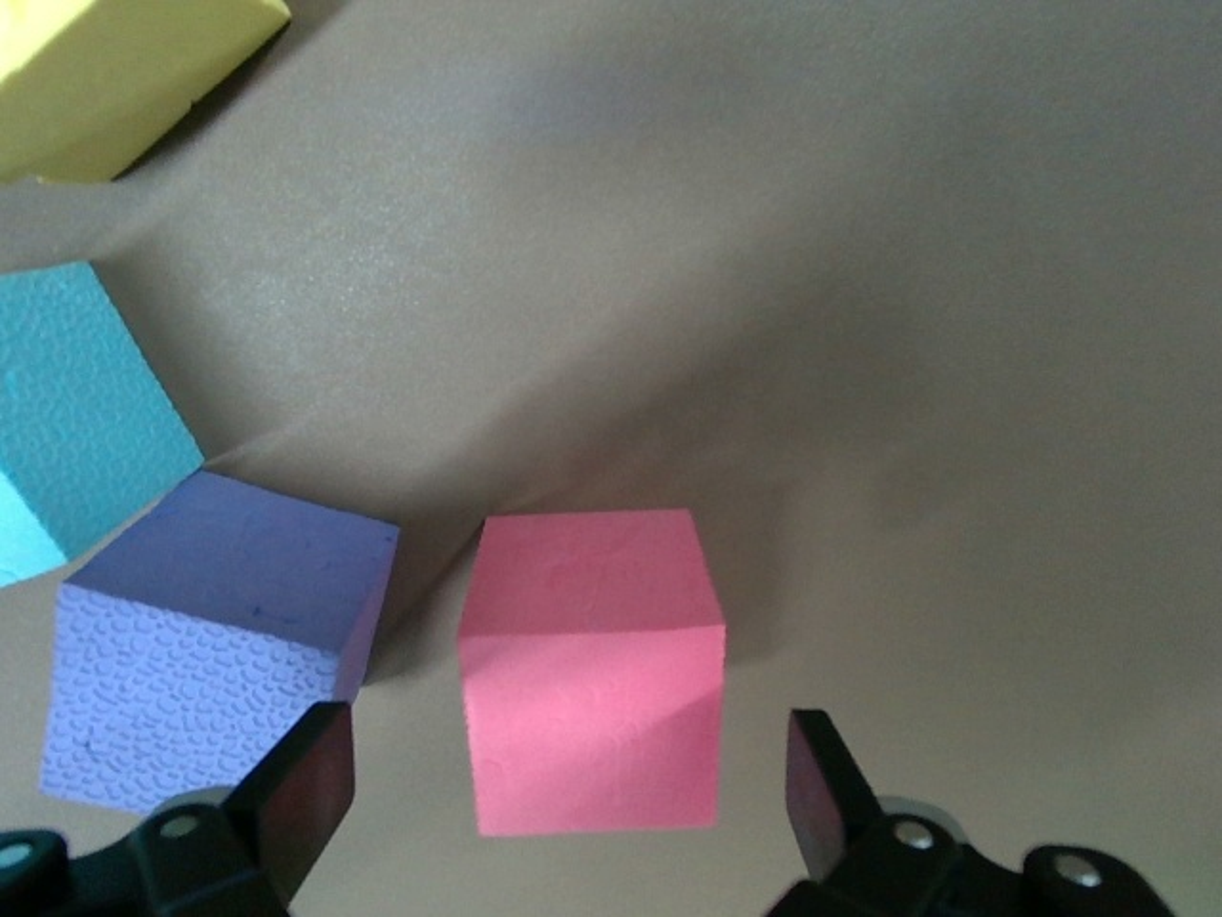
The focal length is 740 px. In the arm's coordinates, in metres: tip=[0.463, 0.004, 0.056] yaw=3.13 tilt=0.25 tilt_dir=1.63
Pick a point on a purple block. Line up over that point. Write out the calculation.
Purple block: pixel (226, 616)
Where the gripper would land: (571, 727)
Error right in the image ≈ -0.073 m
Error up in the image ≈ 0.032 m
Image right, in the arm's axes = (cos(yaw), sin(yaw)) = (cos(3.13), sin(3.13)) = (-1.000, 0.012)
Image up, in the arm's axes = (-sin(yaw), cos(yaw)) = (-0.012, -1.000)
Move = error right · image right + error up · image up = -0.073 · (-1.000, 0.012) + 0.032 · (-0.012, -1.000) = (0.073, -0.033) m
Goal = tip + move = (0.463, 0.004) + (0.073, -0.033) = (0.536, -0.029) m
Length of the move = √(0.073² + (-0.033)²) = 0.080 m
Already lined up (within 0.02 m)? 0.080 ≥ 0.02, so no
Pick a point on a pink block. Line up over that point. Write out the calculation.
Pink block: pixel (592, 631)
Where the gripper would land: (571, 727)
Error right in the image ≈ 0.006 m
Error up in the image ≈ 0.026 m
Image right, in the arm's axes = (cos(yaw), sin(yaw)) = (cos(3.13), sin(3.13)) = (-1.000, 0.012)
Image up, in the arm's axes = (-sin(yaw), cos(yaw)) = (-0.012, -1.000)
Move = error right · image right + error up · image up = 0.006 · (-1.000, 0.012) + 0.026 · (-0.012, -1.000) = (-0.006, -0.026) m
Goal = tip + move = (0.463, 0.004) + (-0.006, -0.026) = (0.457, -0.022) m
Length of the move = √((-0.006)² + (-0.026)²) = 0.027 m
Already lined up (within 0.02 m)? 0.027 ≥ 0.02, so no
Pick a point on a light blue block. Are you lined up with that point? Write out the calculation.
Light blue block: pixel (96, 440)
Where the gripper would land: (571, 727)
Error right in the image ≈ -0.108 m
Error up in the image ≈ 0.065 m
Image right, in the arm's axes = (cos(yaw), sin(yaw)) = (cos(3.13), sin(3.13)) = (-1.000, 0.012)
Image up, in the arm's axes = (-sin(yaw), cos(yaw)) = (-0.012, -1.000)
Move = error right · image right + error up · image up = -0.108 · (-1.000, 0.012) + 0.065 · (-0.012, -1.000) = (0.107, -0.066) m
Goal = tip + move = (0.463, 0.004) + (0.107, -0.066) = (0.570, -0.062) m
Length of the move = √(0.107² + (-0.066)²) = 0.126 m
Lined up (within 0.02 m)? 0.126 ≥ 0.02, so no
